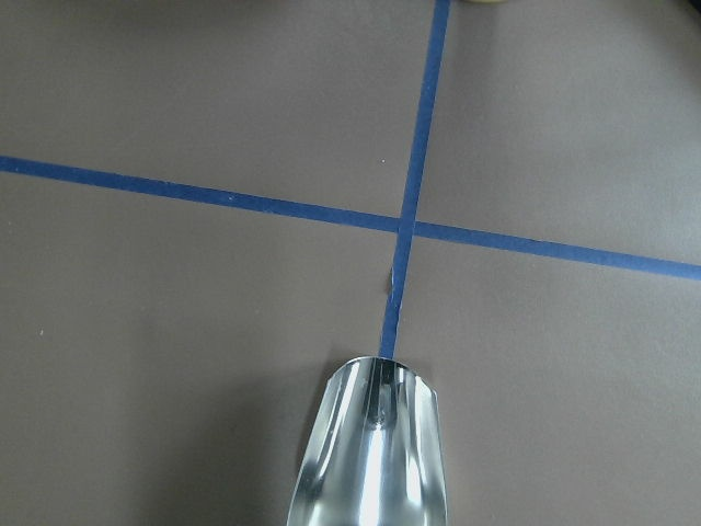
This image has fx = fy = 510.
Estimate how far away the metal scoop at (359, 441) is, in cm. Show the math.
True span ≈ 8.5 cm
Edge pixels: (309, 441), (439, 441)
Span in the image = 439 − 309 = 130 px
Distance = focal length × true span / span in the image = 510 × 8.5 / 130 = 33.3 cm
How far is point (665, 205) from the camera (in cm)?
34.9
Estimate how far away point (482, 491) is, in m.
0.344
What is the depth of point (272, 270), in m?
0.337
